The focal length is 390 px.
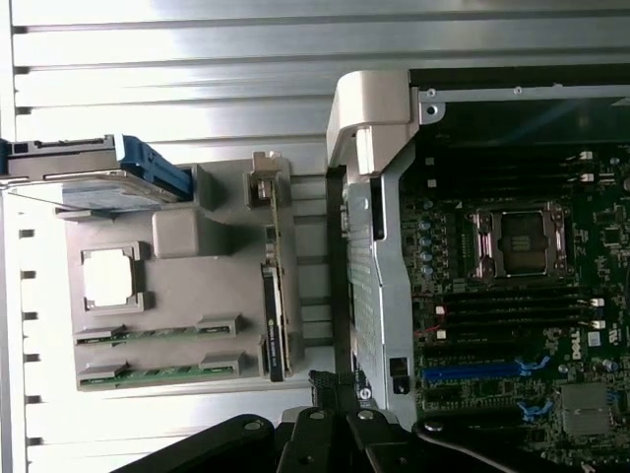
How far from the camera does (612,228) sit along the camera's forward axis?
1.210 ft

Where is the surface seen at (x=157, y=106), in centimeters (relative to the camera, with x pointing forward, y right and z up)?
(38.2, -15.5, 13.3)

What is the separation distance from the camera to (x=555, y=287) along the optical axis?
1.193ft

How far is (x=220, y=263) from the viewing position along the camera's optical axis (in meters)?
0.368

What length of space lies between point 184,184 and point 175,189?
0.063 ft

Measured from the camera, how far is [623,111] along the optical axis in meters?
0.281

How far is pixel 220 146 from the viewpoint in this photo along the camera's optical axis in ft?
1.253

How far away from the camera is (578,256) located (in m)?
0.367

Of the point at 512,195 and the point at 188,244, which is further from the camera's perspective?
the point at 512,195

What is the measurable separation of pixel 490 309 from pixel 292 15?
348mm

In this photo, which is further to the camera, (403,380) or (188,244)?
(188,244)

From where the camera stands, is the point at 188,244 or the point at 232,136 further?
the point at 232,136

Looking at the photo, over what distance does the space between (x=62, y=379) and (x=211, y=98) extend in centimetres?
31.0

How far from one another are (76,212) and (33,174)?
0.383 feet

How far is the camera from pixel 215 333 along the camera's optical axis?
1.153 feet

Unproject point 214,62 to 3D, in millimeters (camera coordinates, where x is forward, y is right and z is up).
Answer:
(385, -100, 178)

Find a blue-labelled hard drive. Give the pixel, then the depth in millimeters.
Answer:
[94, 173], 225 millimeters

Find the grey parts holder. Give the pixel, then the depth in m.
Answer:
[188, 296], 0.366 m

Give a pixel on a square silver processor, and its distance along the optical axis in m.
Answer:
[108, 278], 0.351 m

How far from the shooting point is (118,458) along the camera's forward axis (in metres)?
0.370

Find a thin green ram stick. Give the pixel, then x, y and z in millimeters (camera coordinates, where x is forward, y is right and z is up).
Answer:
[162,334], at (355, -139, -86)
